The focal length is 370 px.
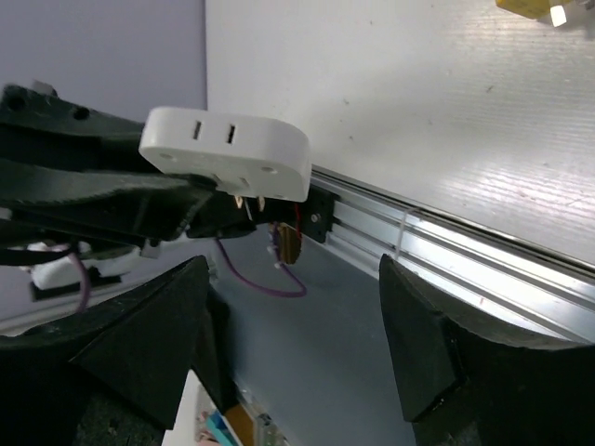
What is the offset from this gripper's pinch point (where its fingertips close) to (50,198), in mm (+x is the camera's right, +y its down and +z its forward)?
(-114, -29, 21)

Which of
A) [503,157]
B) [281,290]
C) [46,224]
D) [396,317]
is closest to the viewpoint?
[396,317]

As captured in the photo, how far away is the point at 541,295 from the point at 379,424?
0.28 m

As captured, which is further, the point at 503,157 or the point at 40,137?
the point at 503,157

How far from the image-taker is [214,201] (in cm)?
42.9

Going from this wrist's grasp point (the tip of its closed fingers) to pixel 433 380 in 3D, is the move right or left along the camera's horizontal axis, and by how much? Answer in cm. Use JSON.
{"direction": "right", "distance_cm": 3.6}

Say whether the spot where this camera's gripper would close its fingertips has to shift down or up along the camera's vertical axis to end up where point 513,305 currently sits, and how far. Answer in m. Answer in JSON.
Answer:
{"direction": "down", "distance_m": 0.052}

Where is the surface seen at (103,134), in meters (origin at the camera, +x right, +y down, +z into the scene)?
(-0.096, -0.042, 0.174)

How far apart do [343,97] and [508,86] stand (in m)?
0.18

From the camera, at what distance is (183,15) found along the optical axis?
64.5 centimetres

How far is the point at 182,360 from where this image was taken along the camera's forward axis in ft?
0.40

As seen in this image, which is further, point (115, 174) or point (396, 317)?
point (115, 174)

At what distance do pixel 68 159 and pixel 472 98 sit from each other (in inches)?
11.52

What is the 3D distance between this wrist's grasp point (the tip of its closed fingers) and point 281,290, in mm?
462

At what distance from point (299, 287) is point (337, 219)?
14.4cm

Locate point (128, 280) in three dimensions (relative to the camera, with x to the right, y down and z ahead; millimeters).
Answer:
(-347, 116, 718)

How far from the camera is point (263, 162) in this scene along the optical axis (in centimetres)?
12.1

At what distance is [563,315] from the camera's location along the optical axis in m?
0.27

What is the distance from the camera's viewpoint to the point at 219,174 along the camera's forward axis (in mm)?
146

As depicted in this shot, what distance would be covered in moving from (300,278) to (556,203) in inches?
13.91

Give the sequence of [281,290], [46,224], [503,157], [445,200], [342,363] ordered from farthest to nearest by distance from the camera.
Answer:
[281,290] > [342,363] > [445,200] > [503,157] > [46,224]

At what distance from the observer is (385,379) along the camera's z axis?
0.44 meters

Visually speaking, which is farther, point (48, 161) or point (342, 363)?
point (342, 363)

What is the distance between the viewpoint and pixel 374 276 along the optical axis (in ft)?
1.39

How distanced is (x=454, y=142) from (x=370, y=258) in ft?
0.53

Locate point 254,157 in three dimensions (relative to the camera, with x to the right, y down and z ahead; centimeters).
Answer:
(-1.6, -2.1, 11.8)

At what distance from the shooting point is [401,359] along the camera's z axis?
117 mm
